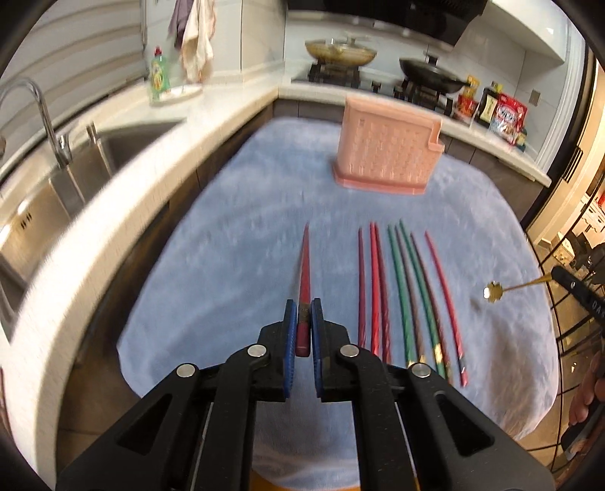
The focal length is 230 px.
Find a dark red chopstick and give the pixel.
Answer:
(304, 264)

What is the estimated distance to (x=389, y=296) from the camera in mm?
263

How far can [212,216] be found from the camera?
1.046ft

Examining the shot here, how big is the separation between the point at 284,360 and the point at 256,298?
18.3 centimetres

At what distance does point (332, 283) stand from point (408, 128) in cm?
26.1

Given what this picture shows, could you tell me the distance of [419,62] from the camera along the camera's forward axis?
2.169ft

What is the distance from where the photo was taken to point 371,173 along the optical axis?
37.2 centimetres

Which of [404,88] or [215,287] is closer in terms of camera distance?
[215,287]

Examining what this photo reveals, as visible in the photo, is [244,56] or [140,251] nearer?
[140,251]

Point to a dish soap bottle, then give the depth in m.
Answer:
(158, 76), 0.605 m

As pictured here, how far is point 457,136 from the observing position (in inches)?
25.90

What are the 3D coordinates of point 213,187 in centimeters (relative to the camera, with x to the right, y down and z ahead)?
(-15.2, -9.8, 36.3)

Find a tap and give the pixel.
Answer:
(62, 151)

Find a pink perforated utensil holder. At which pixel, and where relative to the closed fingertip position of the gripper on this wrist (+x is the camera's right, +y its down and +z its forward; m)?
(389, 150), offset (0.138, -0.186, 0.204)

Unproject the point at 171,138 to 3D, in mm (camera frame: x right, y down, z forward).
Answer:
(-264, -214, 374)

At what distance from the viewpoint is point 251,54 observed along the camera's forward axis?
663mm

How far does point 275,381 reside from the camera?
6.2 cm

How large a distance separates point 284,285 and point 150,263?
0.218m

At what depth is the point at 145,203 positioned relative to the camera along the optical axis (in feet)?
0.867

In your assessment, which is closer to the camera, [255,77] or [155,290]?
[155,290]

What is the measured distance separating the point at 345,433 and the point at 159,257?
0.349 metres

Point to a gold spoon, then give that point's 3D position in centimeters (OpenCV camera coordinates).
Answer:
[494, 293], at (28.7, 7.3, 25.8)
